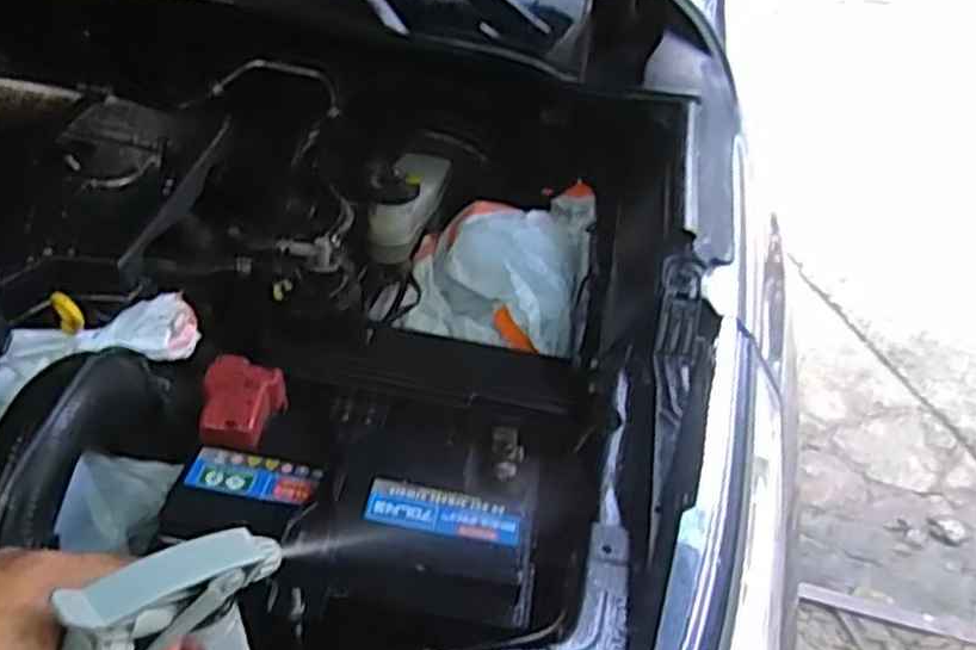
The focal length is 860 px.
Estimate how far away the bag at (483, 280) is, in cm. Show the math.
Endpoints: (411, 270), (589, 270)
Real span ≈ 19.5 cm
Span in the image = 589 - 411 = 178 px
Depth = focal length * real span / span in the image = 860 * 19.5 / 178 = 94.2 cm
